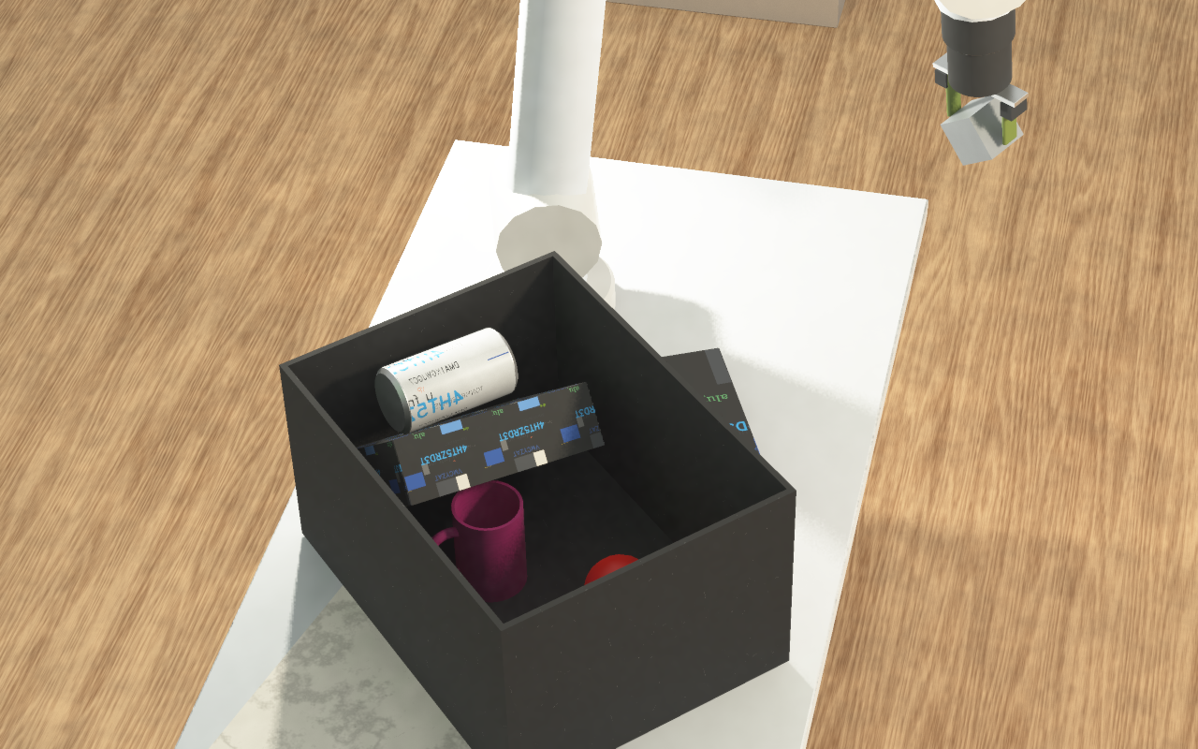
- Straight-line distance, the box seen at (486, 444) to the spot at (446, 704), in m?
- around 0.24 m
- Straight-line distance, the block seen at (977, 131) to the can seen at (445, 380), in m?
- around 0.64 m
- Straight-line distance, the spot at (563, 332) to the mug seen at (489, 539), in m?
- around 0.25 m
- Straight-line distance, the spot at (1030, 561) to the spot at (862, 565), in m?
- around 0.22 m
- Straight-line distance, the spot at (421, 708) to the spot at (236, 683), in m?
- around 0.18 m
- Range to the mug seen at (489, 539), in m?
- around 2.41 m
